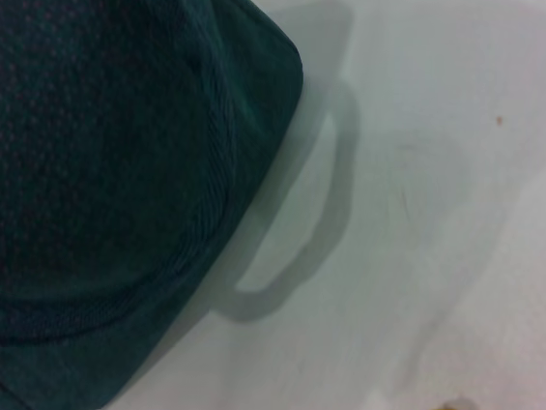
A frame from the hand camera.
### Give the 3D distance separating point <443, 255> and point <520, 157>. Answer in centimetres.
5.4 cm

### Give the 3D distance separating point <483, 173> and point <287, 186>. Answer in centimetres.
9.8 cm

### Give the 3D distance separating point <340, 29> and point <442, 61>. Answer in centimetres.
6.7 cm

### Depth reading at point <292, 343>, in centimetres?
27.1 cm

### Pick the farther one: point <340, 29> or point <483, 173>.
point <340, 29>

